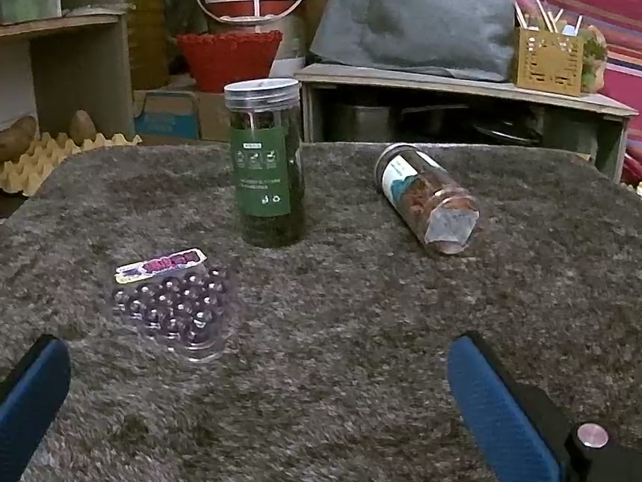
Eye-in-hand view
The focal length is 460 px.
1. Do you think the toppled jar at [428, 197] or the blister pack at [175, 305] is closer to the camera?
The blister pack
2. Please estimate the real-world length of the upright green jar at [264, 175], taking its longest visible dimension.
About 13.3 cm
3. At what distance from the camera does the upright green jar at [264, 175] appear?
About 35.4 cm
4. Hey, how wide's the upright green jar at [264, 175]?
About 5.4 cm
